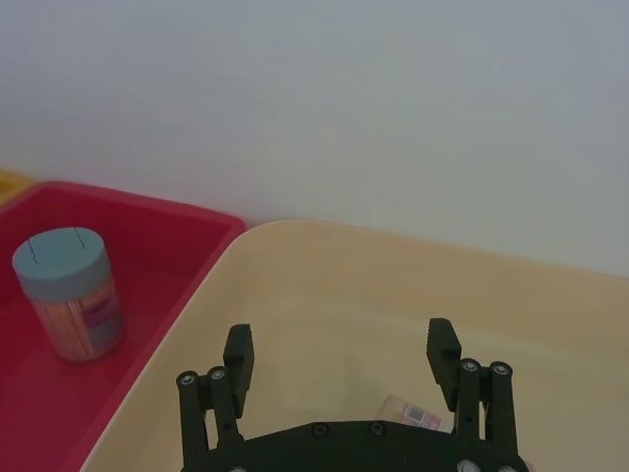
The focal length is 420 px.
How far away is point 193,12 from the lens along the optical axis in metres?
0.264

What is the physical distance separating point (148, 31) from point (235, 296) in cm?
18.6

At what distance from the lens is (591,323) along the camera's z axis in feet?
0.999

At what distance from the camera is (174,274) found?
35.6cm

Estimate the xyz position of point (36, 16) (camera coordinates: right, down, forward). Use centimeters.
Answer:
(-18.9, -15.0, 28.9)

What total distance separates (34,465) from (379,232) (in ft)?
0.836

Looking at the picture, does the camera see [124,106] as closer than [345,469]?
No

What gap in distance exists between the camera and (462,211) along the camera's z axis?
293 mm

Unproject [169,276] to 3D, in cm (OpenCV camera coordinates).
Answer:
(-12.3, 3.4, 35.6)

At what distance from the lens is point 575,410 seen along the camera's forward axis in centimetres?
28.6

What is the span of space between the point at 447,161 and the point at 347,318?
0.471ft

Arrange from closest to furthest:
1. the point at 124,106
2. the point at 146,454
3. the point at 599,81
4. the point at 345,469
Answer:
the point at 345,469
the point at 146,454
the point at 599,81
the point at 124,106

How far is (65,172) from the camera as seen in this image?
35.9 cm

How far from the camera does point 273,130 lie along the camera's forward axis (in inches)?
11.67

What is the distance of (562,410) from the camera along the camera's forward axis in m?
0.285

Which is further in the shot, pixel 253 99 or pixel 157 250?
pixel 157 250

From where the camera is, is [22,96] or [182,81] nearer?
[182,81]

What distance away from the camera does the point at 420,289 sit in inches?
12.66

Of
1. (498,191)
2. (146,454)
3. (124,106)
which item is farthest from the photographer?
(124,106)

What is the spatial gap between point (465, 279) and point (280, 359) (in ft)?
0.486

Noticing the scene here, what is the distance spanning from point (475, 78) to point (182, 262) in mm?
256

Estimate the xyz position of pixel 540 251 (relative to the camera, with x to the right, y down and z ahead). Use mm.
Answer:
(160, 11, 292)

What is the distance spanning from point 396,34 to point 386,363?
0.721 feet
